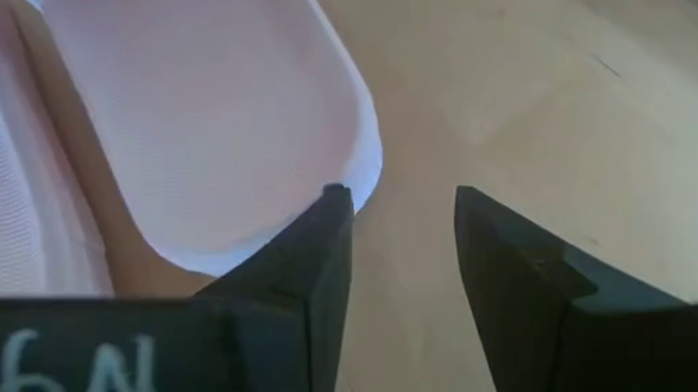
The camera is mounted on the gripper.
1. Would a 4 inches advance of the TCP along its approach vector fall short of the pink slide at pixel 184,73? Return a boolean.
False
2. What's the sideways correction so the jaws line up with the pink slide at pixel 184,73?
7.4 centimetres left, approximately.
